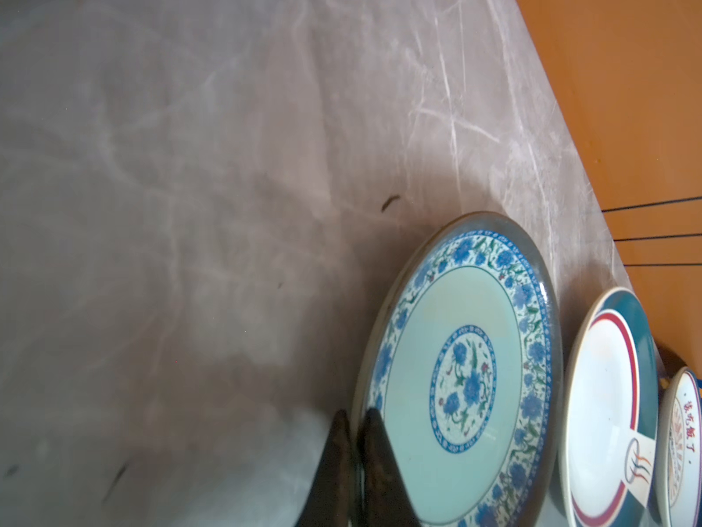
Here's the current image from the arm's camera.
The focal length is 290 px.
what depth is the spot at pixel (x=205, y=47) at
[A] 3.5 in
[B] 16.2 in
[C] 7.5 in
[A]
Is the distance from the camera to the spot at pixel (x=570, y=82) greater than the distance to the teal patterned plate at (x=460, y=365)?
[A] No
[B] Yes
[B]
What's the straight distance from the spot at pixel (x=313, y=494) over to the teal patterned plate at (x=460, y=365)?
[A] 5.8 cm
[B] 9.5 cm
[B]
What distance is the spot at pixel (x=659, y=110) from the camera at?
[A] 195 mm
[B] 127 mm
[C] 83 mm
[A]
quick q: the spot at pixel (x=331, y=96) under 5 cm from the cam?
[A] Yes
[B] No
[B]
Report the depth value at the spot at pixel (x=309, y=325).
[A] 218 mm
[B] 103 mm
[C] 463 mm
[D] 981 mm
[B]
